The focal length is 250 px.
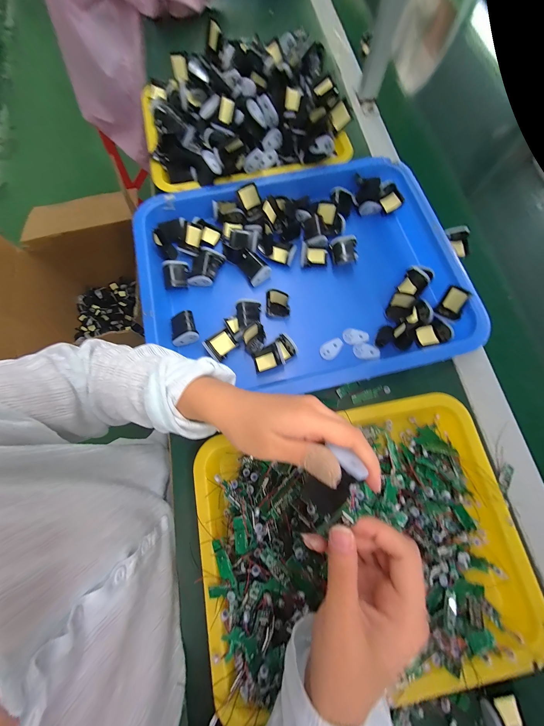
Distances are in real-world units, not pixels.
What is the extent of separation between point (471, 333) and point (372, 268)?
17.4 centimetres

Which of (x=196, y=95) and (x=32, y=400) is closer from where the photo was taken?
(x=32, y=400)

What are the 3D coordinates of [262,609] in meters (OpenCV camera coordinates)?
(-0.009, 0.236, 0.235)

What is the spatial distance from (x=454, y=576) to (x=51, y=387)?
436 mm

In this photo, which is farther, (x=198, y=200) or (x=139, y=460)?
(x=198, y=200)

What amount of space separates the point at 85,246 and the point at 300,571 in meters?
1.111

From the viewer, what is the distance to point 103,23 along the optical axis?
1.922 ft

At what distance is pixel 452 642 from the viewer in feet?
0.742

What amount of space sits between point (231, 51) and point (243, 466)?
1.948 ft

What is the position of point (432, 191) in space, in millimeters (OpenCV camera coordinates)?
(584, -624, 896)

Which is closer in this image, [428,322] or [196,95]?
[428,322]

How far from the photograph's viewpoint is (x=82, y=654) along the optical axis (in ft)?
0.542

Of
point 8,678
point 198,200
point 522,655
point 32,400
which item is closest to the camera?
point 8,678

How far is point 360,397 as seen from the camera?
12.86 inches

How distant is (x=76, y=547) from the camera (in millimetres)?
188

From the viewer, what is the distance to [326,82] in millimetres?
378

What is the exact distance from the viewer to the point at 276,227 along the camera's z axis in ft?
1.226

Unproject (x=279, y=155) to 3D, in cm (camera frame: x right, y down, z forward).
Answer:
(1.1, -33.2, 39.3)

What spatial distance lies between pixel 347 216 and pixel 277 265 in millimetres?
148

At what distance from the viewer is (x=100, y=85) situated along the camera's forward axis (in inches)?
26.73

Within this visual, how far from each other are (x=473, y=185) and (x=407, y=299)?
0.856 metres

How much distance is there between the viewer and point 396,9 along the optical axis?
379mm

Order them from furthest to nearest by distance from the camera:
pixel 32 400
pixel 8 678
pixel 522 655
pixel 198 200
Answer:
pixel 198 200
pixel 522 655
pixel 32 400
pixel 8 678
